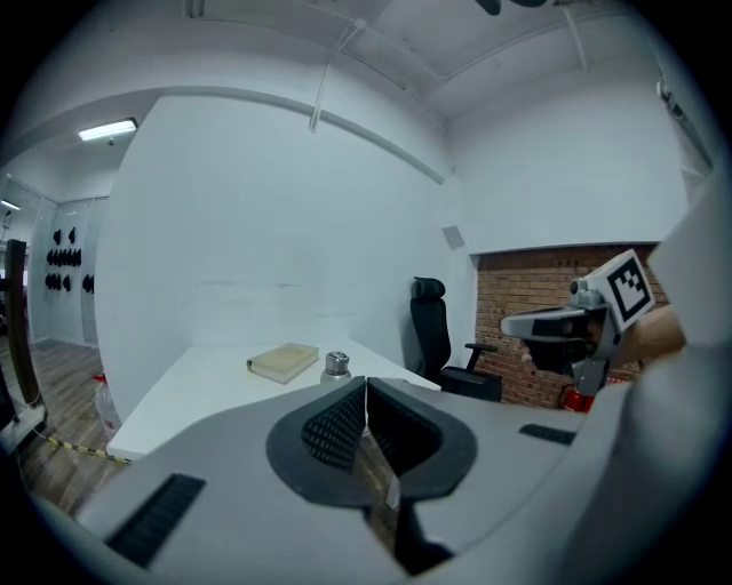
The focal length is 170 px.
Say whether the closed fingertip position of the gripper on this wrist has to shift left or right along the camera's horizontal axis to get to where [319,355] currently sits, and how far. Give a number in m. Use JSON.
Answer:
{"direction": "left", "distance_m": 0.204}

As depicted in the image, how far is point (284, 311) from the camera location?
78.3cm

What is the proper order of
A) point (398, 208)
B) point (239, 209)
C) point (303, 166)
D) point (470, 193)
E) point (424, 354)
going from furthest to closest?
point (470, 193)
point (398, 208)
point (424, 354)
point (303, 166)
point (239, 209)

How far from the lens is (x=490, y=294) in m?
1.442

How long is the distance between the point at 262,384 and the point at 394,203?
4.127ft

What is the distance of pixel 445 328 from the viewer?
1335 mm

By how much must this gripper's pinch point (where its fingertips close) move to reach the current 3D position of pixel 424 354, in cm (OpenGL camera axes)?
(37.4, -35.3, -94.4)

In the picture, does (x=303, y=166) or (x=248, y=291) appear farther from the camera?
(x=303, y=166)

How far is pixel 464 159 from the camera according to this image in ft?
4.634

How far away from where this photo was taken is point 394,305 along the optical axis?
3.817ft

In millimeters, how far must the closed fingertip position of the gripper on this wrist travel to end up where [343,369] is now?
286

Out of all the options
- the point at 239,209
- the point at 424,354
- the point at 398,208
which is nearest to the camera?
the point at 239,209

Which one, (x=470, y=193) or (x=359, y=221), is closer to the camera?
(x=359, y=221)

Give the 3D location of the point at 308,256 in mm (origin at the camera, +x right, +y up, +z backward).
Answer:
(-292, 182, -840)

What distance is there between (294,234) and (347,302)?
1.493 feet

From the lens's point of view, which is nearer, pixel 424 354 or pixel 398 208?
pixel 424 354

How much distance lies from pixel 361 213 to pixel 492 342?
5.252ft

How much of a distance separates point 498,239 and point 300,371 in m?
1.694

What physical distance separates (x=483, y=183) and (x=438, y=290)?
1164mm

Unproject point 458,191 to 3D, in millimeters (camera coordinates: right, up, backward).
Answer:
(937, 1032, -1493)

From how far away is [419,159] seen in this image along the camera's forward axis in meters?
1.233

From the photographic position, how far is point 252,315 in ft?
2.302

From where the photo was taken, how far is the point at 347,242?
0.956 m

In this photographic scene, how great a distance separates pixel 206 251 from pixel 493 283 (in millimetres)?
2071

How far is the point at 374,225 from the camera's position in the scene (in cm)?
105.9

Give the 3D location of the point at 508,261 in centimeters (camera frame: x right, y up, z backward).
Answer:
(129.1, 28.4, -129.7)

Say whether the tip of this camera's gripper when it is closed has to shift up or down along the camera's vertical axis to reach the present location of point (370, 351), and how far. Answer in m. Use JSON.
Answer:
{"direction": "down", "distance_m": 0.225}
